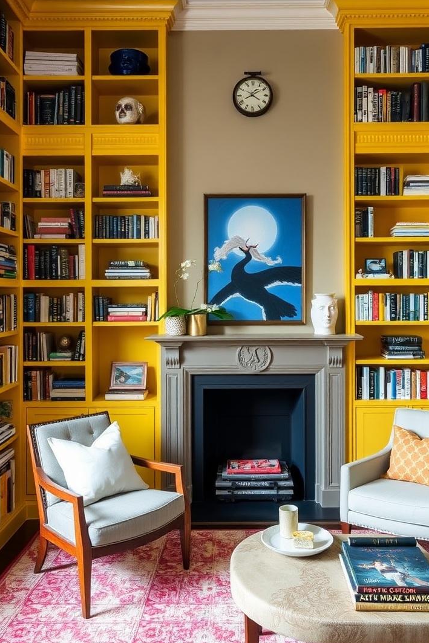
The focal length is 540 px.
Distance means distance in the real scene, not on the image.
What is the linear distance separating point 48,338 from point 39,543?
1.36 meters

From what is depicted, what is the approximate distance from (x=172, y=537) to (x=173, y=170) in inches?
94.4

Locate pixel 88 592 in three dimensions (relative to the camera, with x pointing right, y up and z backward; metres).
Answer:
(-0.57, -1.22, -2.55)

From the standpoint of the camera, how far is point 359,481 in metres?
2.99

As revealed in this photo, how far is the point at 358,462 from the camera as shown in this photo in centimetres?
300

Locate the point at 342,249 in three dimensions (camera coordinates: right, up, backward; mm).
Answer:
(891, 501, -3736)

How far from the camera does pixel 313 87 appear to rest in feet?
12.1

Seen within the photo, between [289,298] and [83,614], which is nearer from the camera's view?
[83,614]

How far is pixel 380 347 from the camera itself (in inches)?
153

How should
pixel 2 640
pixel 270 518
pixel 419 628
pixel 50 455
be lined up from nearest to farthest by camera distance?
pixel 419 628, pixel 2 640, pixel 50 455, pixel 270 518

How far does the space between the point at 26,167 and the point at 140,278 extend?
1.14 meters

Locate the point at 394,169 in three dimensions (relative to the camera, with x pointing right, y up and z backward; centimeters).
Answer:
(123, 105, -364)

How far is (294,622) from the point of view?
5.99 ft

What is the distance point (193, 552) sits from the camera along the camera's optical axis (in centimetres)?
317

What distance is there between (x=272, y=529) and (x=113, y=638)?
31.7 inches

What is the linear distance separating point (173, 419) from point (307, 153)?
2.04 meters

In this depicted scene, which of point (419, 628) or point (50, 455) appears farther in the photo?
point (50, 455)

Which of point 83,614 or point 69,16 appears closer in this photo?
point 83,614

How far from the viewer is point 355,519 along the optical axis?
2.93 m

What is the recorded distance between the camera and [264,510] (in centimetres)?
363

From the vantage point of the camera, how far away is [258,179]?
12.3 feet

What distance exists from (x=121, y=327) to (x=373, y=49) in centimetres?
259

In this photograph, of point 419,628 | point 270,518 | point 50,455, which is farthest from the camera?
point 270,518
